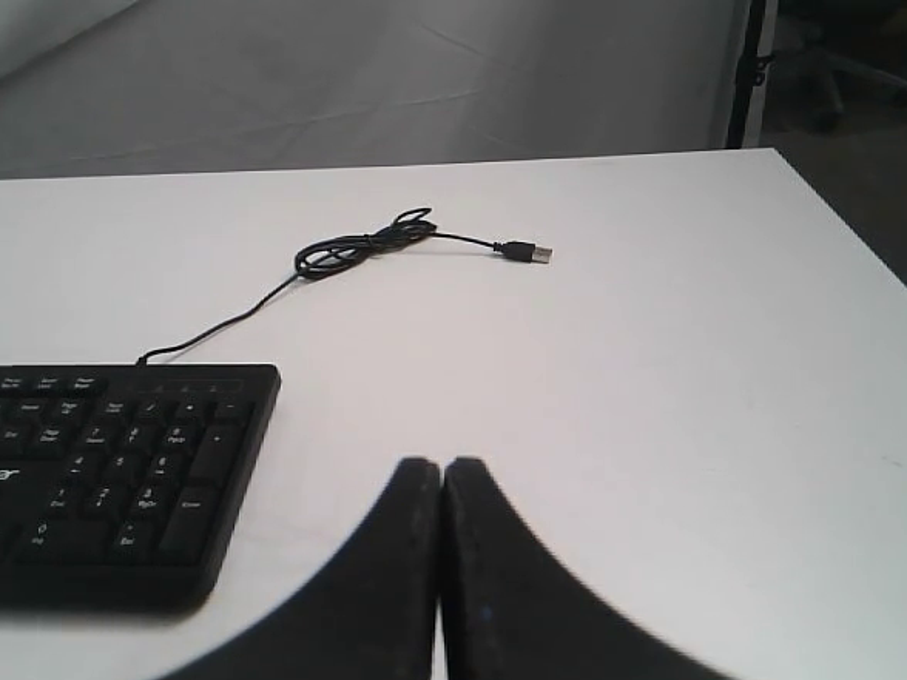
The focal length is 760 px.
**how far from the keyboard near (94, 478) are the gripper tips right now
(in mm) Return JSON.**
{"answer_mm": 242}

